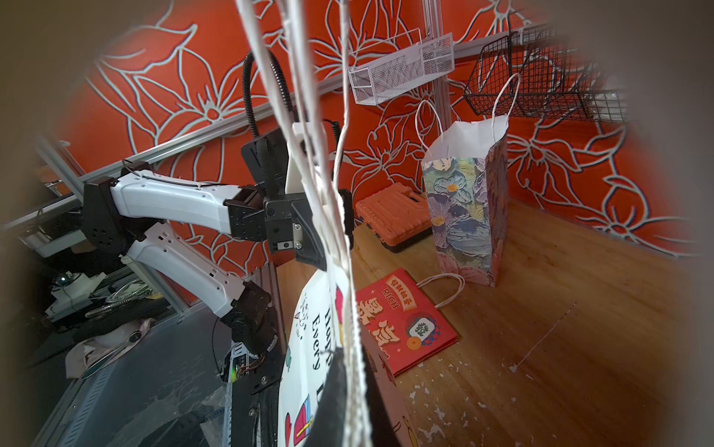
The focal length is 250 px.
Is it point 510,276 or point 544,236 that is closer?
point 510,276

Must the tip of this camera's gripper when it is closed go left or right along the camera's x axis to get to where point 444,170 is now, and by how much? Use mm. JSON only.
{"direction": "right", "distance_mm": 169}

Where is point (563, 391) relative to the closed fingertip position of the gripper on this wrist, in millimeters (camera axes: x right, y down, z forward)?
(299, 176, 255)

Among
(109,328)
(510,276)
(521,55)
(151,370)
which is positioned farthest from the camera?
(109,328)

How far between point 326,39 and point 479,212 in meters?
0.574

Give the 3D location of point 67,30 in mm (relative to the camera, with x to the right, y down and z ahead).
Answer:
(-577, -357, 510)

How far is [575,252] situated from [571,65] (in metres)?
0.351

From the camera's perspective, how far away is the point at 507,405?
0.355 m

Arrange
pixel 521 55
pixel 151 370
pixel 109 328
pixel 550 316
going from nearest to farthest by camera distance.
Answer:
pixel 550 316, pixel 521 55, pixel 151 370, pixel 109 328

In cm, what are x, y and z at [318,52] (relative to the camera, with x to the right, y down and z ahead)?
(-8.3, -41.8, 67.7)

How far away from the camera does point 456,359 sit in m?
0.425

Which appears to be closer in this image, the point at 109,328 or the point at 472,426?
the point at 472,426

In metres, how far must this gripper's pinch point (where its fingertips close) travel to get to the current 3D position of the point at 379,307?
0.483

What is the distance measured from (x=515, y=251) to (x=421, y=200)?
293 mm

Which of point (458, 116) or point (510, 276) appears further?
point (458, 116)

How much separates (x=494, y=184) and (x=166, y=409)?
78.4 cm

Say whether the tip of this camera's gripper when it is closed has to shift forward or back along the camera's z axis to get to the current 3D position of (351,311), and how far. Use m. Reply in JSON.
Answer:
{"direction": "back", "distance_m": 0.020}

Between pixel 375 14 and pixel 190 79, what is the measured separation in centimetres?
51.4

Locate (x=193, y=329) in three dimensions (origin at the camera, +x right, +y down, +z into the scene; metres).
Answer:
(-0.436, 0.289, 0.697)

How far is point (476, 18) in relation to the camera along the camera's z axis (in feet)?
2.103

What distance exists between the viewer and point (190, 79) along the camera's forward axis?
0.606 meters

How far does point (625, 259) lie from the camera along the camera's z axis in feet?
1.562

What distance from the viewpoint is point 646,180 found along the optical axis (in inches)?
18.76

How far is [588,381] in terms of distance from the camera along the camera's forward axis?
1.146 feet

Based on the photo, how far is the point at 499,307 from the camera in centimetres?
47.5

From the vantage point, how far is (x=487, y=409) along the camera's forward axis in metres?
0.359

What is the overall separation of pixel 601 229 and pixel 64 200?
1.340 meters
